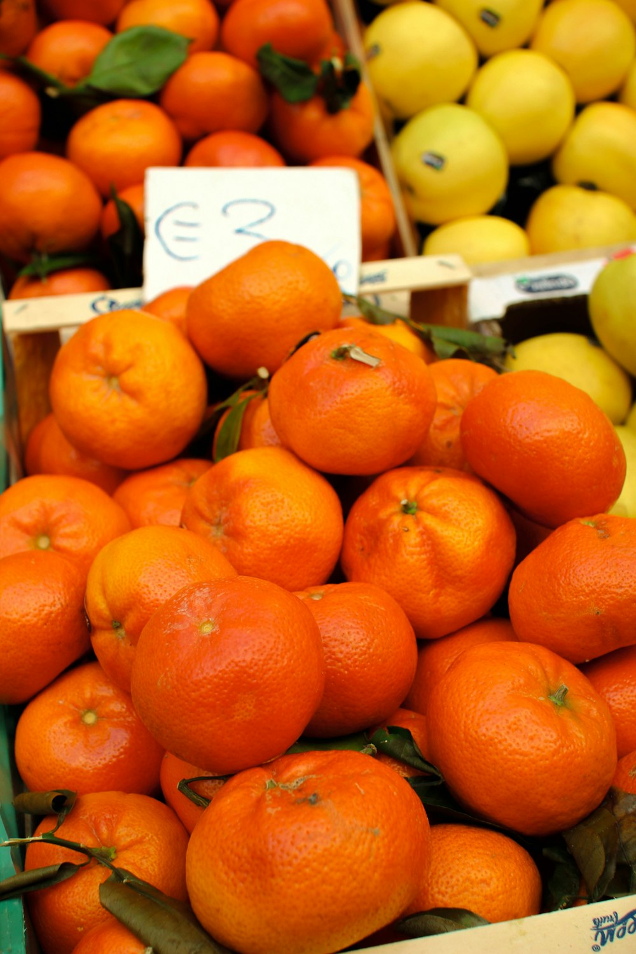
Can I get the width of the mandarin orange at column 229, row 671?
6.1cm.
how far apart the white paper card at column 246, row 221 and the mandarin orange at column 229, row 671
31.6cm.
Which of the mandarin orange at column 229, row 671 and the green leaf at column 435, row 333 is at the greater distance from the camera?
The green leaf.
Give the true size of the white paper card at column 246, row 221 along its longest axis.
11.2cm.
